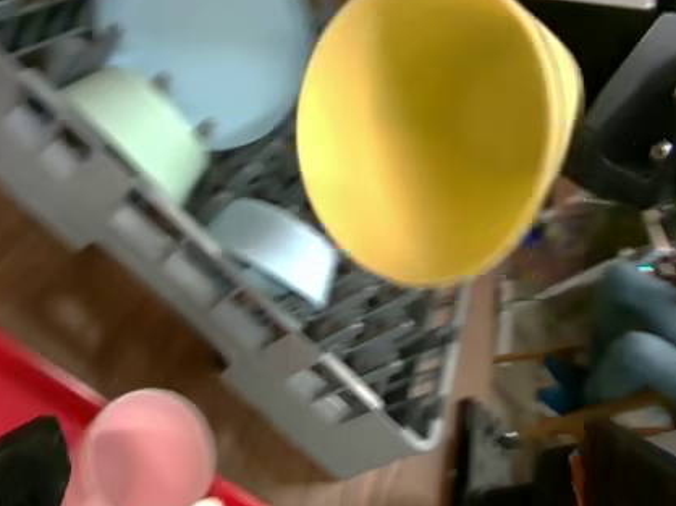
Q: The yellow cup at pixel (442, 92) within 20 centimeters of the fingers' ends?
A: Yes.
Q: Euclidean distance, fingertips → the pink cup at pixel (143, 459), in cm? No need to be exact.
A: 30
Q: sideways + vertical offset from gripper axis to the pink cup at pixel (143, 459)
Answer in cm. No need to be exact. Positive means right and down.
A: -12, 20
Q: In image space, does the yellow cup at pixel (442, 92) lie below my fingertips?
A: No.
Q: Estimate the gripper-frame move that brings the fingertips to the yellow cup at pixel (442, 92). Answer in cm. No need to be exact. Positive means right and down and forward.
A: 3, -5, 8
